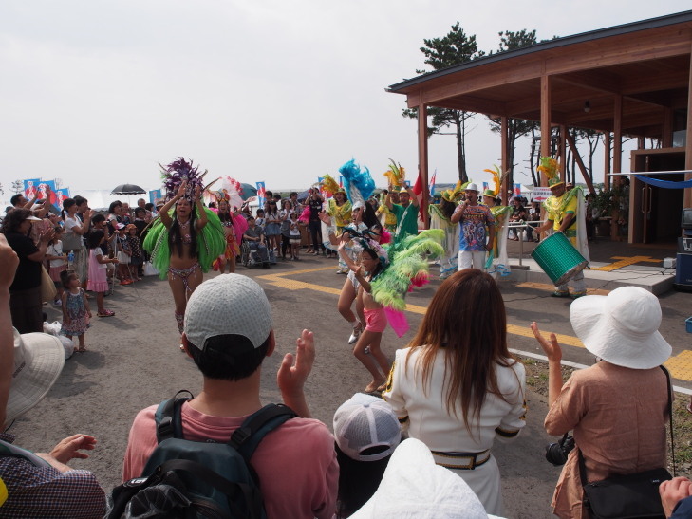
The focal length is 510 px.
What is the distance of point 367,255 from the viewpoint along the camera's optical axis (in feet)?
15.9

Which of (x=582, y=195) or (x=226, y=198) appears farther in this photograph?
(x=226, y=198)

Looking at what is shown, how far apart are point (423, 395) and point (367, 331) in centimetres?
269

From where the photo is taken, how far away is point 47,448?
3815 millimetres

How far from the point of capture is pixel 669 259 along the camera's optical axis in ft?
30.7

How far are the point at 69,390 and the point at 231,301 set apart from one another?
170 inches

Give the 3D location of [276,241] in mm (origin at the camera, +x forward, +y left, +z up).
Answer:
(14439, 1976, 514)

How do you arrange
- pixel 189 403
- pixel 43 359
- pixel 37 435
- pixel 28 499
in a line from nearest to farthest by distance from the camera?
1. pixel 28 499
2. pixel 189 403
3. pixel 43 359
4. pixel 37 435

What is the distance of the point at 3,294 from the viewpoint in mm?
1618

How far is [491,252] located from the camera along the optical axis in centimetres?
929

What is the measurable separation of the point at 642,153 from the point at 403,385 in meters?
14.2

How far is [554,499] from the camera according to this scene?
2.14 m

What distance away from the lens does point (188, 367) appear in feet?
17.9

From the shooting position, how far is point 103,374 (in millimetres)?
5323

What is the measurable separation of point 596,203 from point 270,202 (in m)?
9.45

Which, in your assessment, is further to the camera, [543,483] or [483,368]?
[543,483]

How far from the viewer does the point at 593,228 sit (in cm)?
1494

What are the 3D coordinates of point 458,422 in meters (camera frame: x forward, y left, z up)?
(1.97, -0.44, -0.64)

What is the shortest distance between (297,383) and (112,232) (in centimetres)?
1020

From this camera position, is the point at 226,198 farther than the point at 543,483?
Yes

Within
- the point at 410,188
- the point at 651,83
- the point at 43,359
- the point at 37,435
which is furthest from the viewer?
the point at 651,83

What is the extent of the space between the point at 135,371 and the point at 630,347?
16.0ft

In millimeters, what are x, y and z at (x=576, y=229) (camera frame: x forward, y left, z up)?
(8379, -3820, 503)
